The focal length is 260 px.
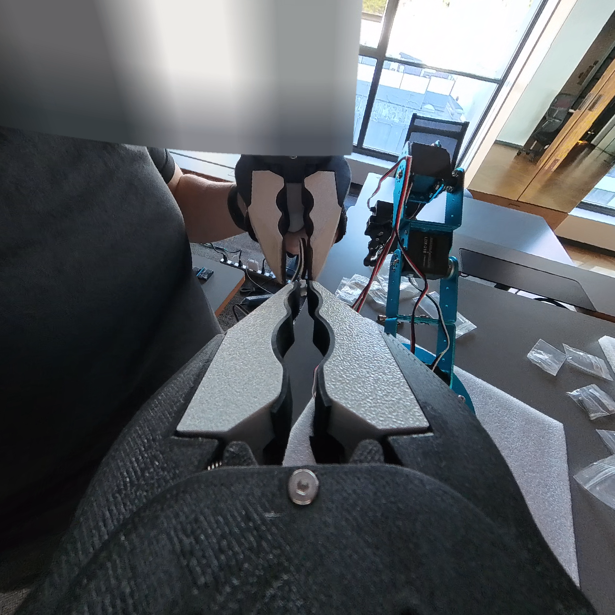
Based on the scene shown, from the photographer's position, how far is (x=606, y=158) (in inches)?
83.36

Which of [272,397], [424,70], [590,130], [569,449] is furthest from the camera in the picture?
[424,70]

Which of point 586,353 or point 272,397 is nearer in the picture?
point 272,397

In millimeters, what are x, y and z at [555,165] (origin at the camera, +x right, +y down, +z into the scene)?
(2153, -1229, 2237)

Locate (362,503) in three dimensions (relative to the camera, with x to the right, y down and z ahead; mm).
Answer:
(10, 36, 48)

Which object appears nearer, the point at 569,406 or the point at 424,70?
the point at 569,406

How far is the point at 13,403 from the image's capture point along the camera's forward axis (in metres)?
0.155

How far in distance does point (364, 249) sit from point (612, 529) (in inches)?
18.93

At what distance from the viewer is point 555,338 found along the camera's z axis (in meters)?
0.431

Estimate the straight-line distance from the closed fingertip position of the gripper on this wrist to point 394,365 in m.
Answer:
0.083

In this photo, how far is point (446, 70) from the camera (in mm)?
2503

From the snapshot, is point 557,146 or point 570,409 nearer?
point 570,409

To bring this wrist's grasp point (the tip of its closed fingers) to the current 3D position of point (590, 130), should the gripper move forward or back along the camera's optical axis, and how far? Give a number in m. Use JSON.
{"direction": "forward", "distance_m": 1.890}

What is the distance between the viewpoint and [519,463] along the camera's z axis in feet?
0.942

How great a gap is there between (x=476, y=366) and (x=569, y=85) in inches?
112.53

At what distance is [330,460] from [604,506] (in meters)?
0.296

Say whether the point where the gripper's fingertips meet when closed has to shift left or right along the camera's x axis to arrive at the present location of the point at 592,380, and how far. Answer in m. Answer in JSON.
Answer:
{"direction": "right", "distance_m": 0.425}

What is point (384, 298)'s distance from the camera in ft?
1.438

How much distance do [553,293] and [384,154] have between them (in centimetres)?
320.9

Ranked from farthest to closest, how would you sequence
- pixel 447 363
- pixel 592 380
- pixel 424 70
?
pixel 424 70, pixel 592 380, pixel 447 363

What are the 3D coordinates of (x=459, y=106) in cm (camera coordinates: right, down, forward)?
(157.8, -208.2, 267.3)

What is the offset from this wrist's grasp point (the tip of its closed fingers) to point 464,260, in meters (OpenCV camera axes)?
(0.339, -0.088, 0.402)

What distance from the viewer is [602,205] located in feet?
9.426

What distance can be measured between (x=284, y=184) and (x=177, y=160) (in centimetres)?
178.7

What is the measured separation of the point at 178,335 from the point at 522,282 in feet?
2.103

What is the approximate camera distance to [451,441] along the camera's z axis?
62 mm

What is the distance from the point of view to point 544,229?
5.350 ft
